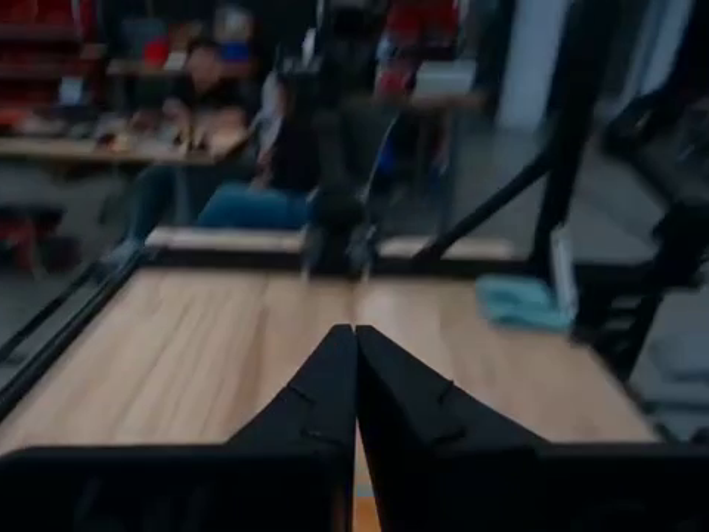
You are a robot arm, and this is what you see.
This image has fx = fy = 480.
Input: distance camera the spot at pixel (118, 402)
Output: 54 cm from the camera.
Input: What is the depth value of the spot at pixel (440, 31)?
Output: The camera is 346 cm from the spot at pixel (440, 31).
Input: Say how far the spot at pixel (217, 228) is from the spot at pixel (440, 31).
Output: Roughly 253 cm in a straight line.
Input: Is the spot at pixel (516, 48) less than 700 cm out from the lens?
Output: yes
Input: What is the distance between the camera and the spot at pixel (52, 274)?
Output: The spot at pixel (52, 274) sits about 258 cm away.
Input: how about the spot at pixel (217, 228), is it farther than 340 cm from the camera
Output: no
